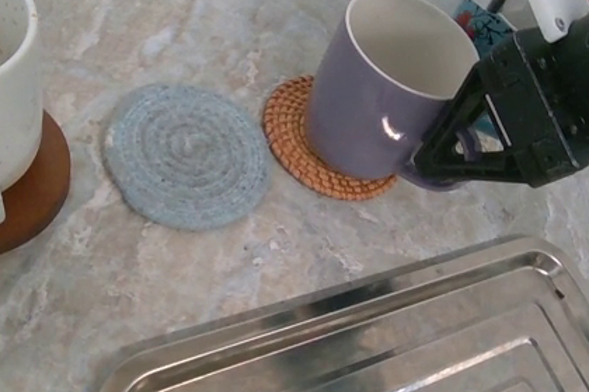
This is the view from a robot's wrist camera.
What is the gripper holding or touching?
The purple mug, at its handle.
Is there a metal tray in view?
Yes, at the bottom.
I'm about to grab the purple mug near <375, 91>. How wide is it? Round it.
About 8 centimeters.
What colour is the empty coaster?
Light blue-grey.
